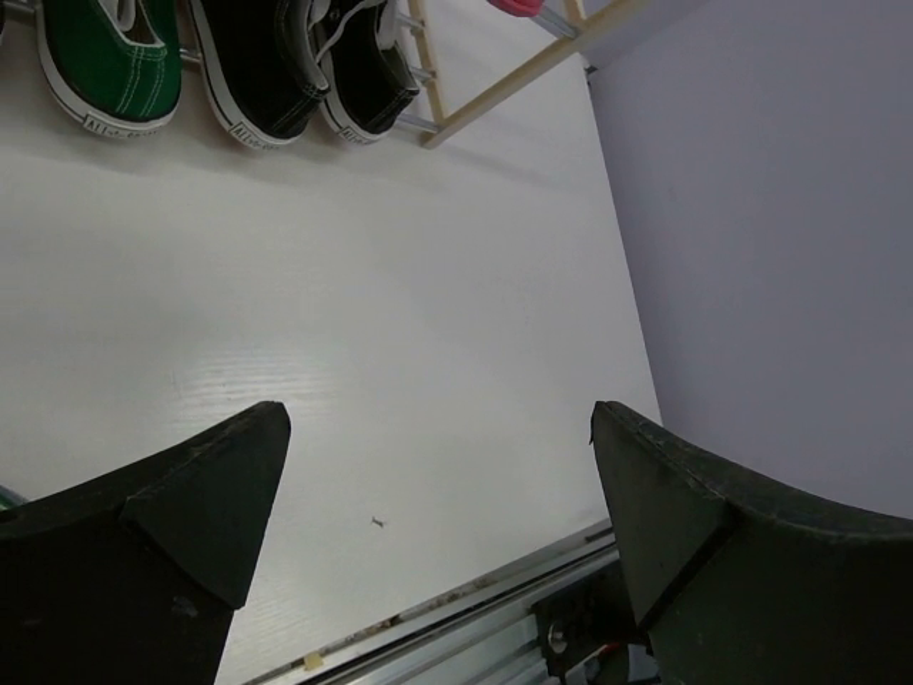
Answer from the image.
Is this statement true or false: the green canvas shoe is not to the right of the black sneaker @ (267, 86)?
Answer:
true
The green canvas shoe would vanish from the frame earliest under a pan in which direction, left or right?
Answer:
right
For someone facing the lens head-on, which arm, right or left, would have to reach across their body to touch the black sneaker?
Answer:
left
